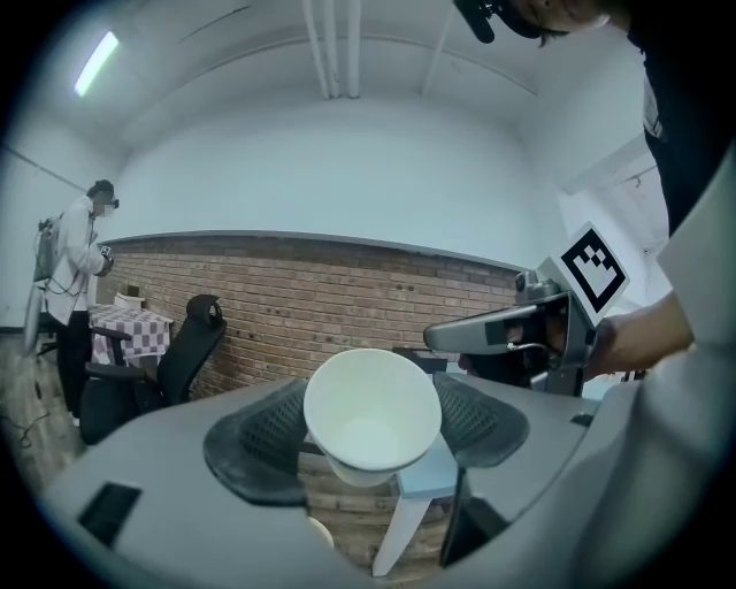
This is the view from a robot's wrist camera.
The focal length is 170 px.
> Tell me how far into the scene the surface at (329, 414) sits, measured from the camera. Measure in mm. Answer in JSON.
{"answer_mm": 68}
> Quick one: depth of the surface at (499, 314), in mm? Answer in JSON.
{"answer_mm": 122}
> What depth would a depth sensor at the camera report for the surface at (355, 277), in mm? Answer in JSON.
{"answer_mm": 1023}
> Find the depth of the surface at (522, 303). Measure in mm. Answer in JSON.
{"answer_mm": 146}
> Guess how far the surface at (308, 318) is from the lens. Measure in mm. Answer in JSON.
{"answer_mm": 985}
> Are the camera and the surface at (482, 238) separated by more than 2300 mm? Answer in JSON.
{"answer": false}
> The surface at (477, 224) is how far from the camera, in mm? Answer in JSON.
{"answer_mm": 961}
